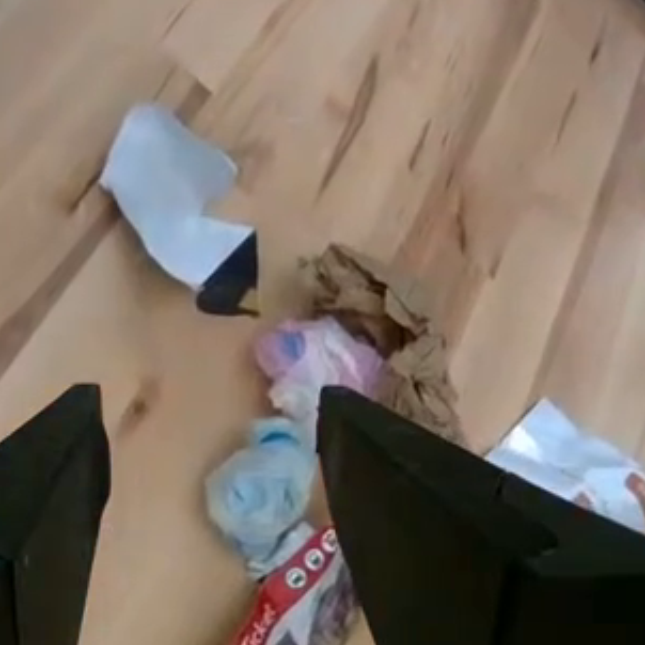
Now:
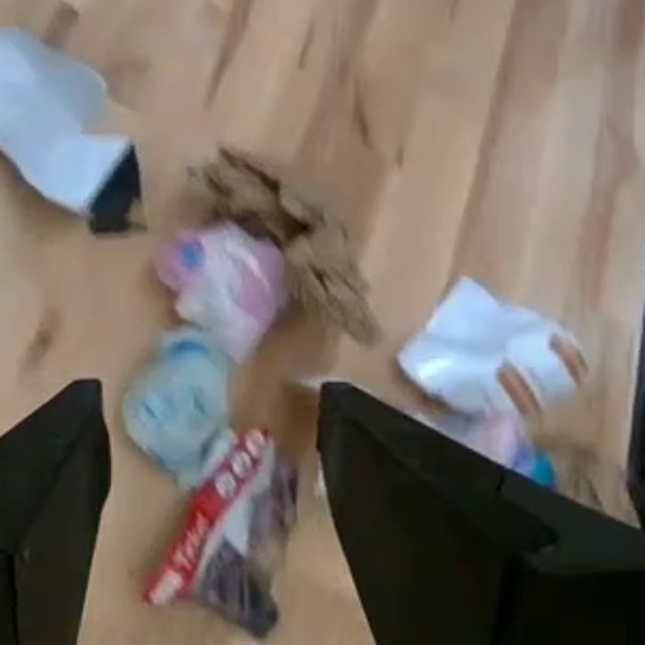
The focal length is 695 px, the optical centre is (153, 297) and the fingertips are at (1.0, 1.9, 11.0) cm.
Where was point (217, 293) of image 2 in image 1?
[312, 385]
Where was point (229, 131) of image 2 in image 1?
[338, 226]
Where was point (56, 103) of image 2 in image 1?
[182, 181]
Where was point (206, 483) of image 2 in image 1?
[276, 573]
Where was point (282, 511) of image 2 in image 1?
[345, 611]
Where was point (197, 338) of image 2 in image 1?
[288, 428]
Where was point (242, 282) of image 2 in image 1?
[340, 381]
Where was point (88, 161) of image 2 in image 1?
[209, 242]
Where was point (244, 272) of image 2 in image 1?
[340, 369]
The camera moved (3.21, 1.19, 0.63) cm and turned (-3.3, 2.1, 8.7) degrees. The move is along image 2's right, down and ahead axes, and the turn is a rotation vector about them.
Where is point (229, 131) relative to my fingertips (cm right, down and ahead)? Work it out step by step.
In image 1: (338, 226)
Lens distortion: small
With the camera's turn undone = (338, 226) rotated by (3.3, -2.1, -8.7) degrees = (297, 161)
Parallax in x = 297 - 229 = 68 px
Pixels from centre = 297 - 153 = 144 px
Depth = (focal length * move right - pixels from centre * move ahead) / parallax = (695 * 3.21 - 144 * 0.63) / 68 = (2230.95 - 90.72) / 68 = 2140.23 / 68 = 31.5 cm
Right of the camera = (x - centre x) * depth / focal length = (229 - 153) * 31.5 / 695 = 3.4 cm
Down from the camera = (y - centre y) * depth / focal length = (131 - 297) * 31.5 / 695 = -7.5 cm
From the fingertips = (right, down, depth) - fingertips = (3.4, -7.5, 31.5) - (1.0, 1.9, 11.0) = (2.4, -9.4, 20.5) cm
Would the fingertips close on that exact spot? no
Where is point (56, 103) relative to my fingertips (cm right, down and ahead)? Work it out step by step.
In image 1: (182, 181)
Lens distortion: small
With the camera's turn undone = (182, 181) rotated by (3.3, -2.1, -8.7) degrees = (136, 138)
Parallax in x = 136 - 56 = 80 px
Pixels from centre = 136 - 153 = -17 px
Depth = (focal length * move right - pixels from centre * move ahead) / parallax = (695 * 3.21 - (-17) * 0.63) / 80 = (2230.95 - (-10.71)) / 80 = 2241.66 / 80 = 28.0 cm
Right of the camera = (x - centre x) * depth / focal length = (56 - 153) * 28.0 / 695 = -3.9 cm
Down from the camera = (y - centre y) * depth / focal length = (103 - 297) * 28.0 / 695 = -7.8 cm
From the fingertips = (right, down, depth) - fingertips = (-3.9, -7.8, 28.0) - (1.0, 1.9, 11.0) = (-4.9, -9.7, 17.0) cm
Would the fingertips close on that exact spot? no
